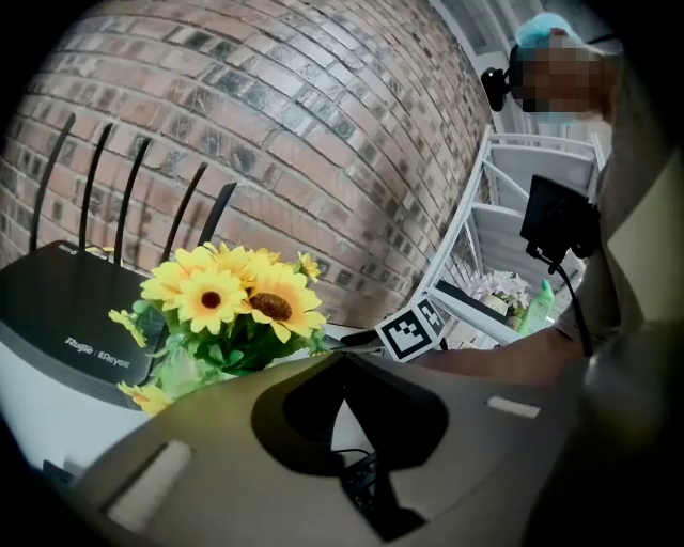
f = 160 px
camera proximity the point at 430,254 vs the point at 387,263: the point at 387,263
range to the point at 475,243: 30 inches
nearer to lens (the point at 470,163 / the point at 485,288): the point at 485,288
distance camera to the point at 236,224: 10 inches
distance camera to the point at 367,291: 20 inches
